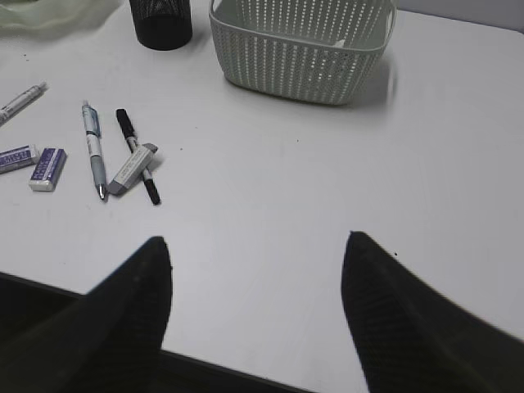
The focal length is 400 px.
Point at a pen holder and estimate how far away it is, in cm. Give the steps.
Location: (162, 20)
Endpoints: (134, 25), (191, 25)
Size in pixels = 191 - 134 = 57 px
True size ≈ 7.2 cm
Depth = focal length * true size / size in pixels = 400 * 7.2 / 57 = 50.5 cm
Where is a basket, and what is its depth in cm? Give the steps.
Location: (312, 51)
Endpoints: (216, 52), (382, 52)
Size in pixels = 382 - 216 = 166 px
True size ≈ 18.5 cm
Depth = focal length * true size / size in pixels = 400 * 18.5 / 166 = 44.6 cm
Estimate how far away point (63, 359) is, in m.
0.063
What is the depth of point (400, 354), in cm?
8.1
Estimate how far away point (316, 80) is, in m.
0.452
